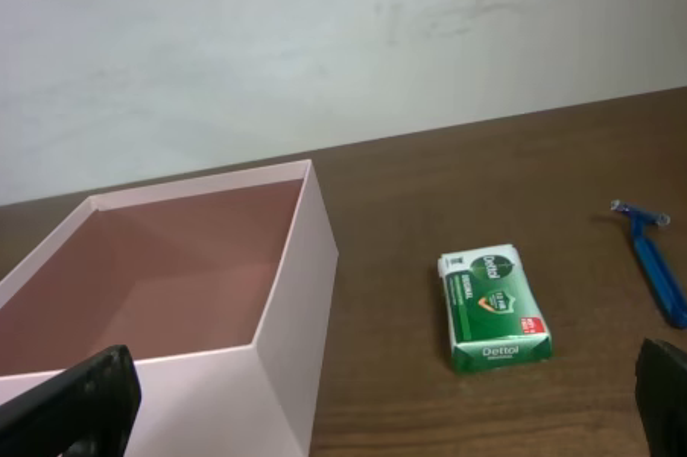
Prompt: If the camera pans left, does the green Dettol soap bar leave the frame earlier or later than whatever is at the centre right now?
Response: earlier

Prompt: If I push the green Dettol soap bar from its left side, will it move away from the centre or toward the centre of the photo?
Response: away from the centre

